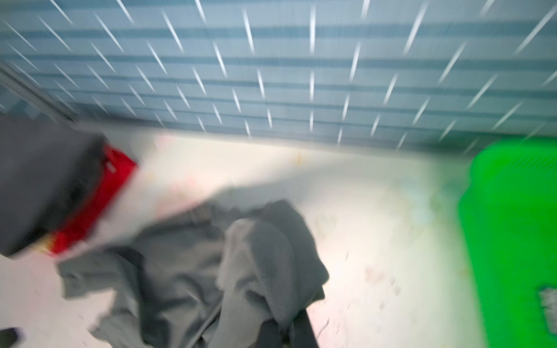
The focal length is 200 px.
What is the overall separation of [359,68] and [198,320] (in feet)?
1.357

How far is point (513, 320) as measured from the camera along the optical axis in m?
0.212

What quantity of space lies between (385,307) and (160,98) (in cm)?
58.2

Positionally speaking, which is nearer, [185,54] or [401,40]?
[401,40]

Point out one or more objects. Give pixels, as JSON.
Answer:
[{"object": "cloth", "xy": [211, 271]}]

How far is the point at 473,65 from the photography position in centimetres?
26.1

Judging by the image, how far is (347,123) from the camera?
39.9 centimetres

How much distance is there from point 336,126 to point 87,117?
716mm

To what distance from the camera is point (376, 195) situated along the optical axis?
36.2cm

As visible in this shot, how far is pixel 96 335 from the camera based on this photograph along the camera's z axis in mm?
302

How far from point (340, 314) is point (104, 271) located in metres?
0.355

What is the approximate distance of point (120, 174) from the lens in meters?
0.420

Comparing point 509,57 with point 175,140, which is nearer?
point 509,57

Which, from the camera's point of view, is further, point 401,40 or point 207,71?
point 207,71

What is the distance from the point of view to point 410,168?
376 mm

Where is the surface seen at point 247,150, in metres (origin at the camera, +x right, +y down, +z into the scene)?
(-0.080, -0.064, 0.439)

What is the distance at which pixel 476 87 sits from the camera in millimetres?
285

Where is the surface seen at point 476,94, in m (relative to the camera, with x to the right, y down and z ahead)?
(0.288, -0.123, 0.293)
